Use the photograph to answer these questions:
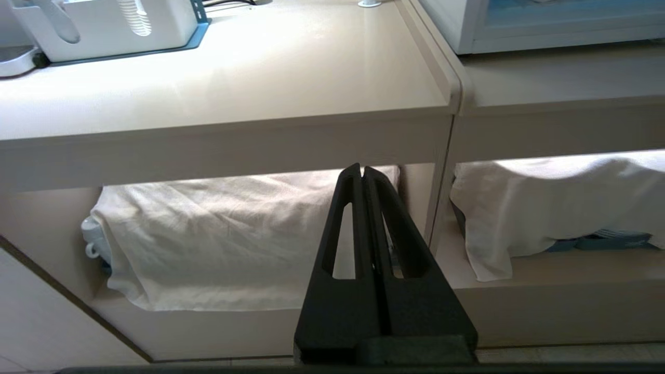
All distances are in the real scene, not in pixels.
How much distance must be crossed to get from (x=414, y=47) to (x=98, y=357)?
123.4 centimetres

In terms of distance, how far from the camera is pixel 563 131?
1.560 feet

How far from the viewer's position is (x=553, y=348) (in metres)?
1.054

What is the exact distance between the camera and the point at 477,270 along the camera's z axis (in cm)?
82.1

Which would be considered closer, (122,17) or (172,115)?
(172,115)

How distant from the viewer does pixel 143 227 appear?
2.647 ft

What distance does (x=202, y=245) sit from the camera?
0.815 meters

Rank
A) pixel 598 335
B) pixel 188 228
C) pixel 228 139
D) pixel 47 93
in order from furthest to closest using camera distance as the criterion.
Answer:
pixel 598 335, pixel 188 228, pixel 47 93, pixel 228 139

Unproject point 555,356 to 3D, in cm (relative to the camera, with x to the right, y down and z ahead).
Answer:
(68.7, 51.3, 103.6)

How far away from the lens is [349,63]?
1.860ft

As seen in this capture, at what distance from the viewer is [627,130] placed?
47.5cm

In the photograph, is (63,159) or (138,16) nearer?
(63,159)

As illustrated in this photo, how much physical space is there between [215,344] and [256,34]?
863 mm

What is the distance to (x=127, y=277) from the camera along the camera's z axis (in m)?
0.841

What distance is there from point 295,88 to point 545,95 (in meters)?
0.348

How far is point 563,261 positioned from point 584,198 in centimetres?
18.3

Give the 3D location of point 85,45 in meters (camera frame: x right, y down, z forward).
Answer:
(-0.487, -0.286, 0.664)

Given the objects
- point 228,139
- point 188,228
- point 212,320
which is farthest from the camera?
point 212,320

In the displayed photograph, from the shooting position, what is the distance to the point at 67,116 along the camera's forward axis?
0.511 metres

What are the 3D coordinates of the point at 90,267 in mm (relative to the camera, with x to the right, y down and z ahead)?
(-604, 193, 837)

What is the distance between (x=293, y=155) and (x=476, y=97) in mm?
269

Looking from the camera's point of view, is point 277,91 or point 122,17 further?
point 122,17

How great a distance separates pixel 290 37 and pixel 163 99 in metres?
0.291
